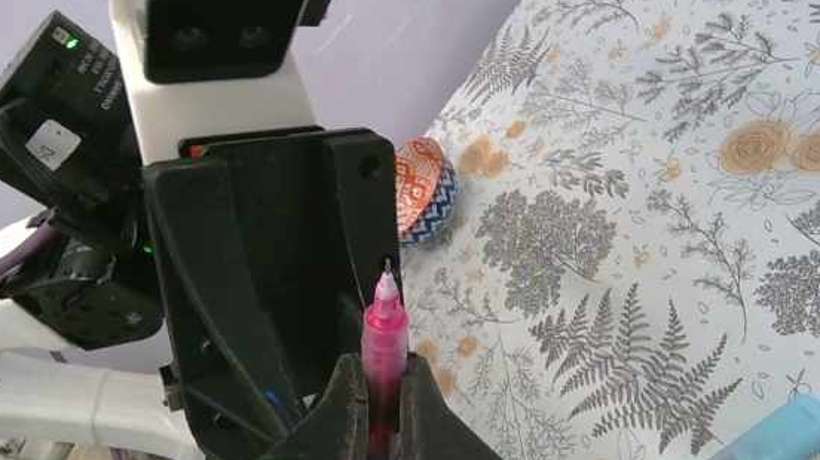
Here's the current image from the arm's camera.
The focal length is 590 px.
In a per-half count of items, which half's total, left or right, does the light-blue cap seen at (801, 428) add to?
Right

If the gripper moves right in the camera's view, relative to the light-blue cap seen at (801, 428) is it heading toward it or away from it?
Toward it

